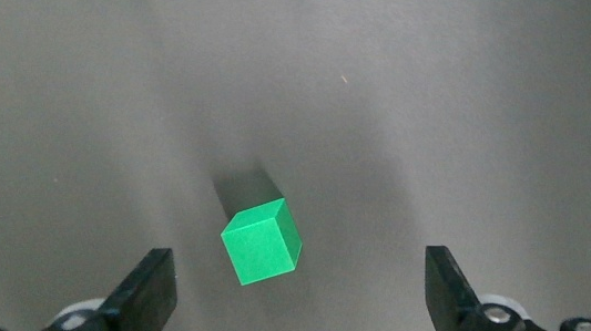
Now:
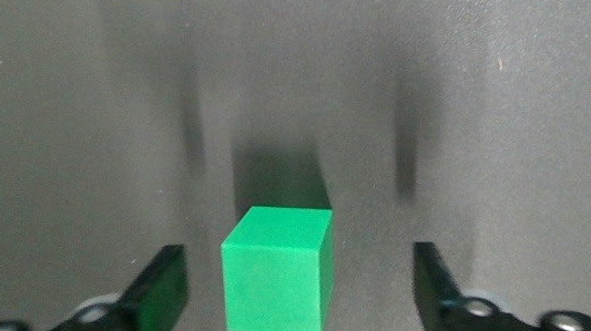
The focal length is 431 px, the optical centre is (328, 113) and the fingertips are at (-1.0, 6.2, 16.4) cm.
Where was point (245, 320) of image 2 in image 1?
[251, 274]
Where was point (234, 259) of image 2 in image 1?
[232, 240]
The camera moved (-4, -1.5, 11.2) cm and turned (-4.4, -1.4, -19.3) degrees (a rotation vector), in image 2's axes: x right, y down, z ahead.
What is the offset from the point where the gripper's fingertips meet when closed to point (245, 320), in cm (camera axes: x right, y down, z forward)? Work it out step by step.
Match in image 1: (251, 274)
Lens distortion: small
Without the rotation = (251, 274) rotated by (4.4, 1.4, 19.3) degrees = (221, 206)
Disparity in y = 206 - 320 = -114 px
Pixels from centre = 206 - 113 = 93 px
Depth = (focal length · move down - pixels from centre · move ahead) / disparity = (431 · (-1.5) - 93 · 11.2) / (-114) = (-646.5 - 1041.6) / (-114) = -1688.1 / (-114) = 14.8 cm
Right of the camera = (x - centre x) · depth / focal length = (245 - 328) · 14.8 / 431 = -2.9 cm
Down from the camera = (y - centre y) · depth / focal length = (320 - 113) · 14.8 / 431 = 7.1 cm
Offset = (right, down, depth) - fingertips = (-2.9, 7.1, 14.8) - (-1.0, 6.2, 16.4) = (-1.9, 0.9, -1.6) cm
Between the fingers? yes
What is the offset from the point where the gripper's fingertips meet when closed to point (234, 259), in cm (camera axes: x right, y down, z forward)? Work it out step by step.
Match in image 1: (232, 240)
Lens distortion: small
Without the rotation = (232, 240) rotated by (4.4, 1.4, 19.3) degrees = (214, 169)
Disparity in y = 169 - 259 = -90 px
Pixels from centre = 169 - 113 = 56 px
Depth = (focal length · move down - pixels from centre · move ahead) / disparity = (431 · (-1.5) - 56 · 11.2) / (-90) = (-646.5 - 627.2) / (-90) = -1273.7 / (-90) = 14.2 cm
Right of the camera = (x - centre x) · depth / focal length = (234 - 328) · 14.2 / 431 = -3.1 cm
Down from the camera = (y - centre y) · depth / focal length = (259 - 113) · 14.2 / 431 = 4.8 cm
Offset = (right, down, depth) - fingertips = (-3.1, 4.8, 14.2) - (-1.0, 6.2, 16.4) = (-2.1, -1.4, -2.2) cm
Between the fingers? maybe
